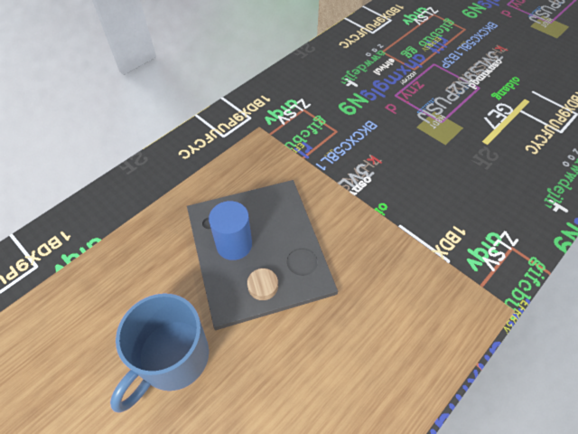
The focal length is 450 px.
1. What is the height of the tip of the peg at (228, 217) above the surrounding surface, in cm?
Approx. 6cm
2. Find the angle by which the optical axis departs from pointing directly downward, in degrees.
Approx. 34°
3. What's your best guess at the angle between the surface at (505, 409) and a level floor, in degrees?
Approx. 0°
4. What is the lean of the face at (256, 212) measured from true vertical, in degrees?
Approx. 90°
